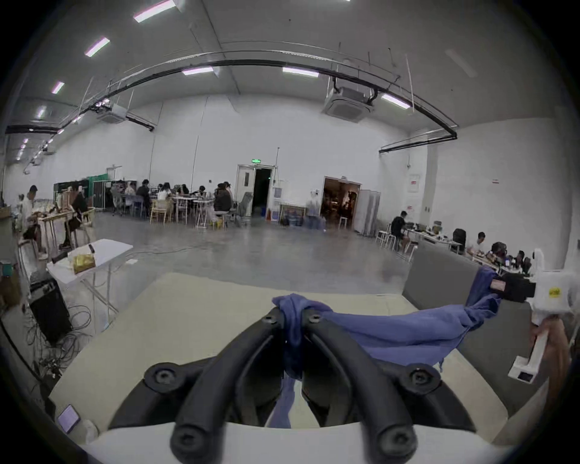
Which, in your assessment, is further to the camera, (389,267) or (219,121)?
(219,121)

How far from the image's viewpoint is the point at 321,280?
2.59 meters

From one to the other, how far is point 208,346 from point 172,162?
8005 millimetres

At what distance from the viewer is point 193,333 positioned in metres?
0.65

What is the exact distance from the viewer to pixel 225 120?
579.4 cm

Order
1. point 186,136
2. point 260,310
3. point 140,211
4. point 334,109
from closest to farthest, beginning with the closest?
point 260,310
point 334,109
point 140,211
point 186,136

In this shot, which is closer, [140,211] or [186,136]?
[140,211]

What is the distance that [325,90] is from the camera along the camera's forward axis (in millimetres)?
4869

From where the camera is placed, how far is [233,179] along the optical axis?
6426 millimetres

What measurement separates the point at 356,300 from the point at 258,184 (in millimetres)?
6409

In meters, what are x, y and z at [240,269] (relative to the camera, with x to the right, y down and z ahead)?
(-0.759, 0.569, 2.504)

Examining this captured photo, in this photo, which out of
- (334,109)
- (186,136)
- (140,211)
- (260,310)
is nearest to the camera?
(260,310)

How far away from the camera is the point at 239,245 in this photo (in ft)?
11.78

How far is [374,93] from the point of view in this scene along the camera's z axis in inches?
96.72

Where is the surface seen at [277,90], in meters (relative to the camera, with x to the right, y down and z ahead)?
(-0.509, -5.623, 5.289)

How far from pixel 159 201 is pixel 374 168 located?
8.10 meters

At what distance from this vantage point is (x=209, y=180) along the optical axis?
20.780 feet

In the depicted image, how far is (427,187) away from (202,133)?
32.362 feet

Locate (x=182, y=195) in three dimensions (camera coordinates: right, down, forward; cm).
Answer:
(-334.5, -114.0, 462.1)

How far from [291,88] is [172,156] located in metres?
5.64

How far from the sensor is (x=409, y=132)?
20.143ft

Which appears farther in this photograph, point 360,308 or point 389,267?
point 389,267

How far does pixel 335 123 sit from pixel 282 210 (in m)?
4.35
